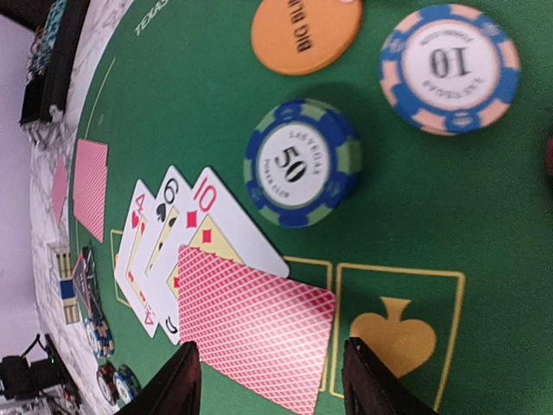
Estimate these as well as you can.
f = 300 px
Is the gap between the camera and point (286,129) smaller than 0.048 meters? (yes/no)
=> no
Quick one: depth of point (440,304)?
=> 0.08 meters
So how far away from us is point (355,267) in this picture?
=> 0.10 meters
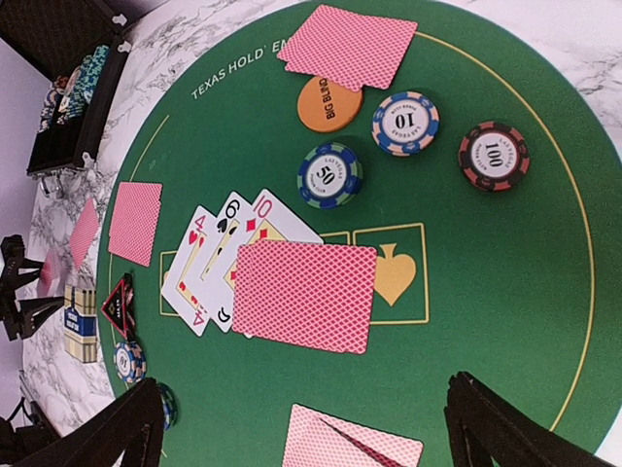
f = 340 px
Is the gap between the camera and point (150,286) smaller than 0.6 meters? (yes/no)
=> yes
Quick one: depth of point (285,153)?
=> 0.23 meters
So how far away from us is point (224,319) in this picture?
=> 0.24 meters
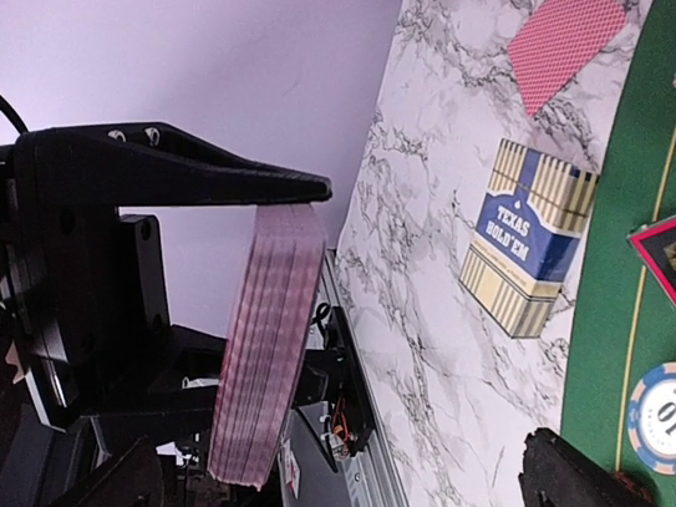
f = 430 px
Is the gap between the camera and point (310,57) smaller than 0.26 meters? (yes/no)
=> no
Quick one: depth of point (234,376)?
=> 0.08 meters
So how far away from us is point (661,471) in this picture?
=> 0.11 meters
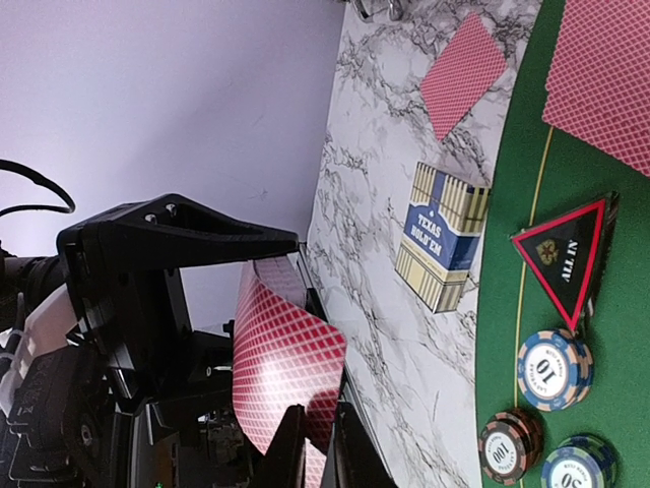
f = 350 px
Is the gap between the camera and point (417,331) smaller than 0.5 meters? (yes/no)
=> yes
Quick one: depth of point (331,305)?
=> 0.50 meters
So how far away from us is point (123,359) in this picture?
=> 0.13 meters
